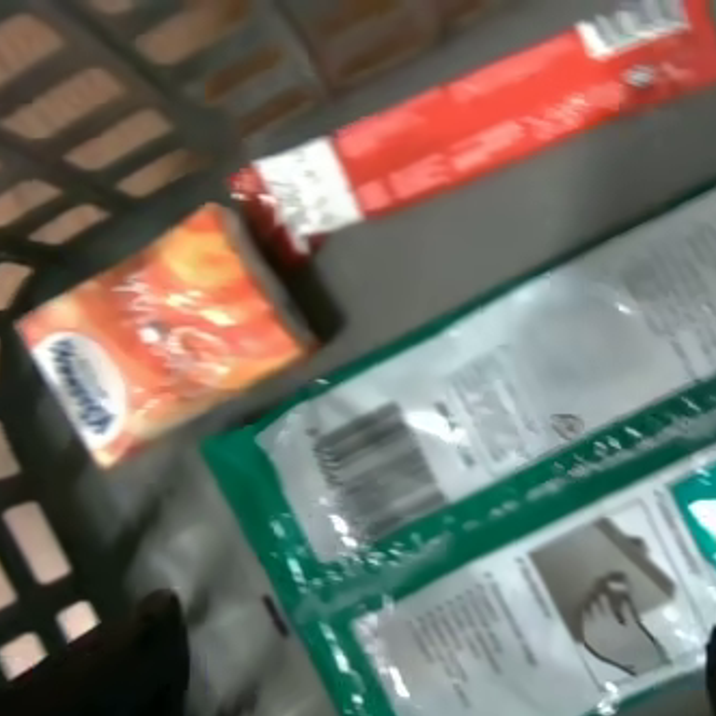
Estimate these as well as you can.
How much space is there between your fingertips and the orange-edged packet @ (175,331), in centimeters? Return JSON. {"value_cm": 14.1}
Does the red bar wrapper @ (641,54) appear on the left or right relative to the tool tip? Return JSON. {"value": "right"}
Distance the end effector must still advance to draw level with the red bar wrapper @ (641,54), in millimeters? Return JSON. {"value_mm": 164}
